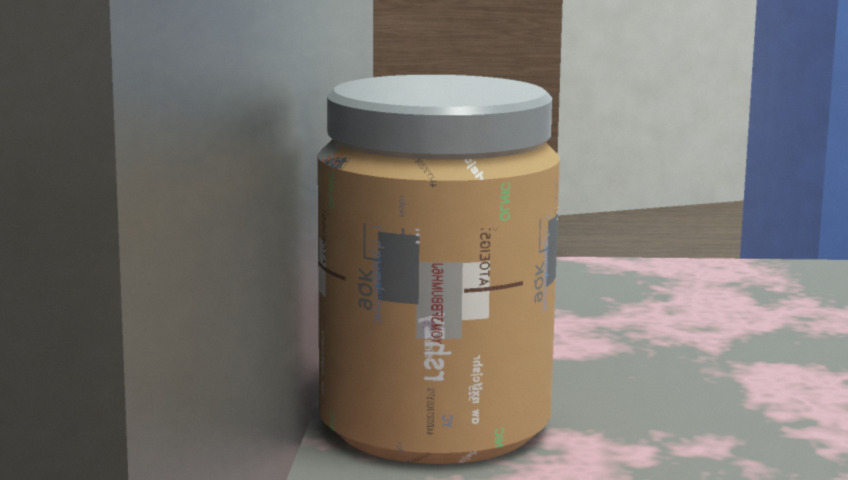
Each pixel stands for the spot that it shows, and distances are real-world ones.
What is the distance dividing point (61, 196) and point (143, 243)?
2.2 cm

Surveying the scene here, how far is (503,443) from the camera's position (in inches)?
17.66

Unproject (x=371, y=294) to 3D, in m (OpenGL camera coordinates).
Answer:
(-0.015, -0.016, -0.437)

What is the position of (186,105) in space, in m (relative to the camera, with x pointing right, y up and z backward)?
(-0.047, 0.026, -0.297)

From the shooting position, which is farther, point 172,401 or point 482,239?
point 482,239

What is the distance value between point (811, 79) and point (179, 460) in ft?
5.030

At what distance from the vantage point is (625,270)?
66.4 cm

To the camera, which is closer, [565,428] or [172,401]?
[172,401]

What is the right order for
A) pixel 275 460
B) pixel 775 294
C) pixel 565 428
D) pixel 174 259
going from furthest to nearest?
1. pixel 775 294
2. pixel 565 428
3. pixel 275 460
4. pixel 174 259

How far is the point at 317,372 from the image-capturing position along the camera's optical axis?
19.58 inches

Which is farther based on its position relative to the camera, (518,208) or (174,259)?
(518,208)

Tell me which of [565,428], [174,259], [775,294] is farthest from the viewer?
[775,294]

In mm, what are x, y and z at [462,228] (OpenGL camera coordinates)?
(11, 3, -427)

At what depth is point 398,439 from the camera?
0.444 meters

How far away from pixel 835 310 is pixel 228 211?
34.1 centimetres

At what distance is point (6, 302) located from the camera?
0.255m

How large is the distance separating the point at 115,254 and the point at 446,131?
18.4cm

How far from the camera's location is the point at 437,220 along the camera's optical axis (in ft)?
1.397

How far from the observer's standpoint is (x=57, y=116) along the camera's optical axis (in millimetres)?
246

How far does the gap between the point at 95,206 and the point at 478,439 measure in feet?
0.711

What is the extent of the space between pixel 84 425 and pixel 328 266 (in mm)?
194

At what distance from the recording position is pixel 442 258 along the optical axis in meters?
0.428

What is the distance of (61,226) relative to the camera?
0.251 meters
